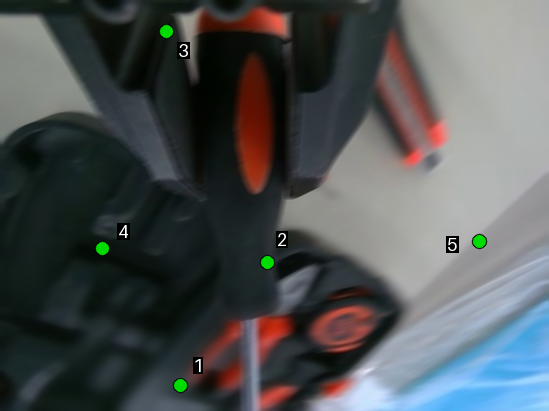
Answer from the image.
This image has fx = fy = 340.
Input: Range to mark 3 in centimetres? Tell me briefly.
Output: About 6.3 centimeters.
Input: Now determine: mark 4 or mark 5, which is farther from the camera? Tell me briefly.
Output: Mark 5, by depth.
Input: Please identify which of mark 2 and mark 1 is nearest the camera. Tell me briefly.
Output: Mark 2 is nearer.
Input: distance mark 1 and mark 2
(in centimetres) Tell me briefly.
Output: Around 21.3 centimeters, point to point.
